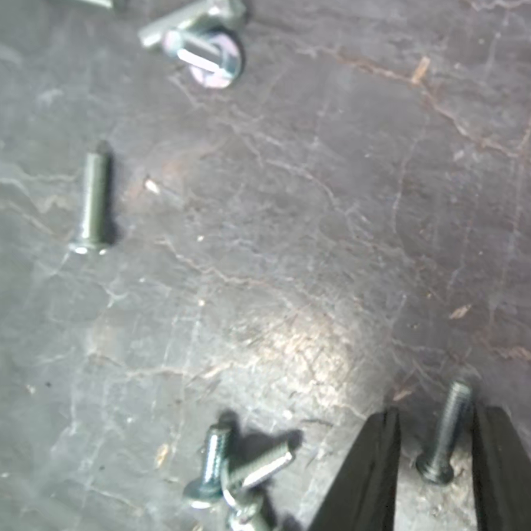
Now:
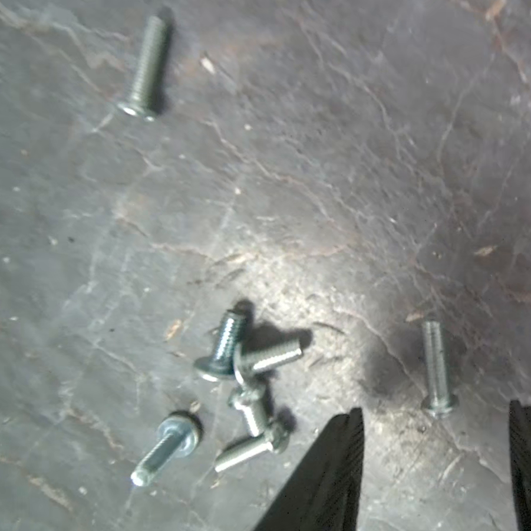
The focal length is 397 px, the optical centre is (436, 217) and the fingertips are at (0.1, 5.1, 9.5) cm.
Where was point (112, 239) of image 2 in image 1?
[87, 376]
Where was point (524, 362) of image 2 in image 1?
[525, 420]
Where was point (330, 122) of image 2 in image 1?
[279, 216]
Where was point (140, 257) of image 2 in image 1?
[118, 388]
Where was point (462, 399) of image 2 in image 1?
[467, 471]
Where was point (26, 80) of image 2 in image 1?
out of view
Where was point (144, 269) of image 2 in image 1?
[123, 399]
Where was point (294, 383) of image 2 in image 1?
[292, 487]
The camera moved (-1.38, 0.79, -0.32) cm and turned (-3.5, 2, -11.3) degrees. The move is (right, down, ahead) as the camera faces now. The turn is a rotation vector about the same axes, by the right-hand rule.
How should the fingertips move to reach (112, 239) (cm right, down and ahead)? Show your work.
Match in image 1: (87, 376)
Lens distortion: small
With the camera's turn undone = (87, 376) rotated by (3.5, -2, 11.3) degrees = (45, 280)
Parallax in x = 45 - 112 = -67 px
Pixels from centre = 45 - 436 = -391 px
Depth = (focal length * move right - pixels from centre * move ahead) / parallax = (397 * (-1.38) - (-391) * (-0.32)) / (-67) = (-547.86 - 125.12) / (-67) = -672.98 / (-67) = 10.0 cm
Right of the camera = (x - centre x) * depth / focal length = (112 - 436) * 10.0 / 397 = -8.2 cm
Down from the camera = (y - centre y) * depth / focal length = (239 - 217) * 10.0 / 397 = 0.6 cm
From the fingertips = (right, down, depth) - fingertips = (-8.2, 0.6, 10.0) - (0.1, 5.1, 9.5) = (-8.3, -4.5, 0.5) cm
Between the fingers? no
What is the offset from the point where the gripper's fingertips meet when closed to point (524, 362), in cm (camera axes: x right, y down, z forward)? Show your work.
Match in image 1: (525, 420)
Lens distortion: small
With the camera's turn undone = (525, 420) rotated by (3.5, -2, 11.3) degrees = (471, 401)
Parallax in x = 471 - 524 = -53 px
Pixels from centre = 471 - 436 = 35 px
Depth = (focal length * move right - pixels from centre * move ahead) / parallax = (397 * (-1.38) - 35 * (-0.32)) / (-53) = (-547.86 - (-11.2)) / (-53) = -536.66 / (-53) = 10.1 cm
Right of the camera: about 2.2 cm
Down from the camera: about 3.5 cm
From the fingertips = (right, down, depth) - fingertips = (2.2, 3.5, 10.1) - (0.1, 5.1, 9.5) = (2.1, -1.6, 0.6) cm
Between the fingers? maybe
